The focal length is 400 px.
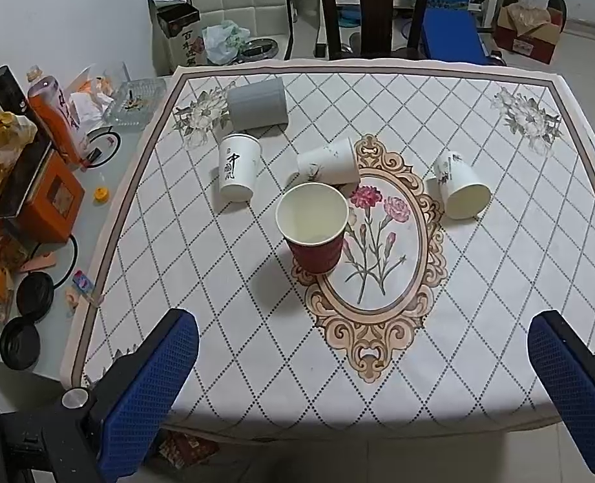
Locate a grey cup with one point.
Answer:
[256,104]

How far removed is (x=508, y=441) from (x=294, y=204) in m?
1.021

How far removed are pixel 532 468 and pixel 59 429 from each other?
1.284m

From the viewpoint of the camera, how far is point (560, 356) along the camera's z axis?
8.5cm

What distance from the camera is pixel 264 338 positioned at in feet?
1.697

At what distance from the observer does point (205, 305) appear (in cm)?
55.1

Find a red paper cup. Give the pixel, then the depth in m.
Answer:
[314,227], 0.478 m

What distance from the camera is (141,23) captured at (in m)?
1.084

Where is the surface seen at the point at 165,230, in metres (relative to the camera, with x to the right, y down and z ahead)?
(-0.217, -0.015, 0.627)

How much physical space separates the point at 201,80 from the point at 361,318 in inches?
24.84

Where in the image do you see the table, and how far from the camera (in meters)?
[526, 277], 0.505 meters

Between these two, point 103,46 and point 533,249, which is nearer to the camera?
point 533,249

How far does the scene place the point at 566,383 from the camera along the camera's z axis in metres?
0.081

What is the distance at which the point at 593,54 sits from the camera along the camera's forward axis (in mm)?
1904

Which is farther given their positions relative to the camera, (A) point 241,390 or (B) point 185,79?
(B) point 185,79

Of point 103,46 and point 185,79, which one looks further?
point 103,46

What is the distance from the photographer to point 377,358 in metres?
0.483

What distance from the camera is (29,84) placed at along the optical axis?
0.622 metres

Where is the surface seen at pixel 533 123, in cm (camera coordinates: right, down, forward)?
(45.9, -22.8, 65.7)

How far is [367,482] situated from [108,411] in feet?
3.703
